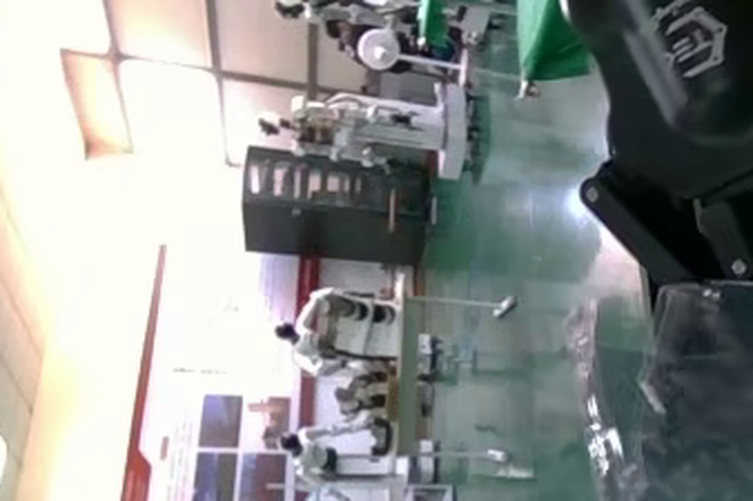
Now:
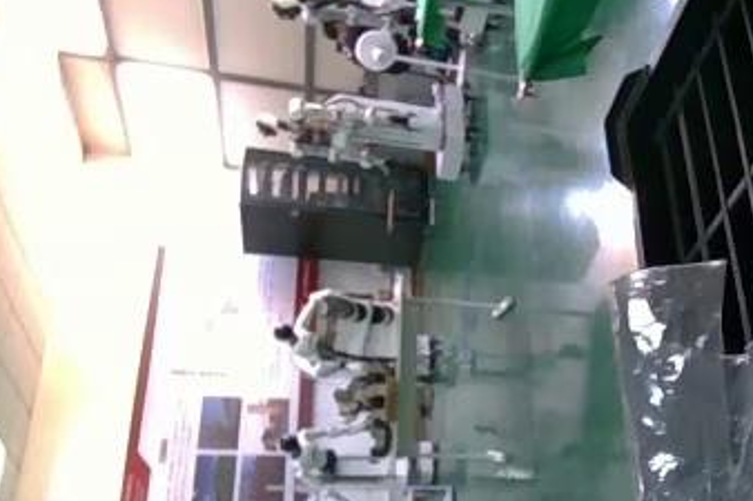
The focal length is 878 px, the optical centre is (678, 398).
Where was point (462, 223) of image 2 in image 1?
[463, 222]
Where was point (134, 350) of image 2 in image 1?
[136, 348]
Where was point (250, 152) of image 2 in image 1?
[252, 150]
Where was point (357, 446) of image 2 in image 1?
[358, 444]
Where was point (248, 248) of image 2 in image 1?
[250, 246]
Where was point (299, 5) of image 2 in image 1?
[302, 4]
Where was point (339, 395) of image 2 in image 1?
[340, 393]
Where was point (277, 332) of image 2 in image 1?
[278, 331]
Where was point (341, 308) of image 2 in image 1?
[343, 306]
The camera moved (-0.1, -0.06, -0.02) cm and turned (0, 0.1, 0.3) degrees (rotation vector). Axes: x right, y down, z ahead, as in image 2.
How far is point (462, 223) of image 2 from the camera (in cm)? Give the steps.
Match in image 1: (463, 222)
Lens distortion: small
With the camera's turn undone = (463, 222) rotated by (0, -0.1, -0.3) degrees = (460, 223)
Disparity in x = 460 - 462 = -2 px, too small to triangulate
Depth ≈ 688.7 cm
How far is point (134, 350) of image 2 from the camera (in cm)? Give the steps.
Match in image 1: (136, 348)
Lens distortion: small
With the camera's turn undone = (136, 348) rotated by (0, -0.1, -0.3) degrees = (134, 351)
Disparity in y = 351 - 350 = 1 px, too small to triangulate
Depth ≈ 720.8 cm
